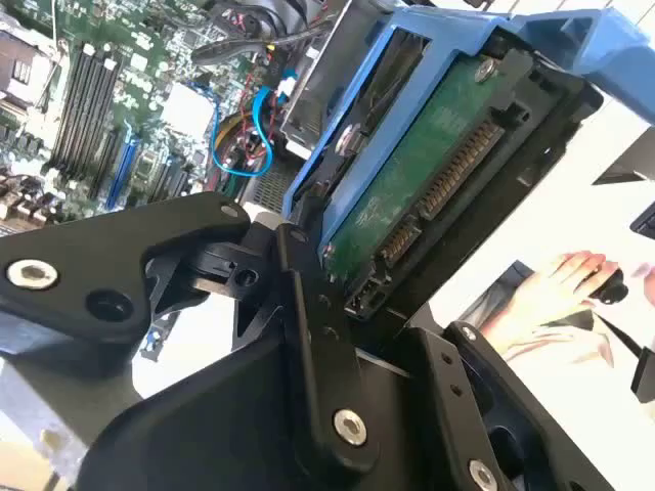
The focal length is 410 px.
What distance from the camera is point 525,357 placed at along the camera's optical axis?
0.85 metres

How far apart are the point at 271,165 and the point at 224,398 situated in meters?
0.34

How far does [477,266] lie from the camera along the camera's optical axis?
54.4 cm

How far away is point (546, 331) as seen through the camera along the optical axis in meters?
0.88

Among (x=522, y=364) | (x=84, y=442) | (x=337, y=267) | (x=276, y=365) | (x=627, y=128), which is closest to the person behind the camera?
(x=84, y=442)

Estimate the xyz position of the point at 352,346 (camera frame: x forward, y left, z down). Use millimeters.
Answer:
(82, -5, 21)

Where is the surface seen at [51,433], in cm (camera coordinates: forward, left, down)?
(6.0, 4.1, 2.8)

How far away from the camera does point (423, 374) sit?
9.3 centimetres

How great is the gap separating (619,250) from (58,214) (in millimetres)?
810

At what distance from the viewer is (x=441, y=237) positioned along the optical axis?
0.10 metres

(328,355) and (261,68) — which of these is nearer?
(328,355)

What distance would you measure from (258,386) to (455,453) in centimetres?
3.7

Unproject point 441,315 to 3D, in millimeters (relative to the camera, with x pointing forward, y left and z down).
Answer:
(591, -169, 105)

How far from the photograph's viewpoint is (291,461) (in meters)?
0.06

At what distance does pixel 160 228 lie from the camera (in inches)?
3.48

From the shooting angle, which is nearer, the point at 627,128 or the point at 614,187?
the point at 627,128

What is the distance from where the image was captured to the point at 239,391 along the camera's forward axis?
0.226ft

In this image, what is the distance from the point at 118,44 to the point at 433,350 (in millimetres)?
433

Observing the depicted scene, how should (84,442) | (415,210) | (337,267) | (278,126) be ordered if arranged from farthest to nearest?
(278,126) > (337,267) > (415,210) > (84,442)

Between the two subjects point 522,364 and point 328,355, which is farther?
point 522,364

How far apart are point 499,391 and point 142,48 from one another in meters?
0.43

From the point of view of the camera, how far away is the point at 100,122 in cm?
42.6

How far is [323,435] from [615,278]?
75.2 cm
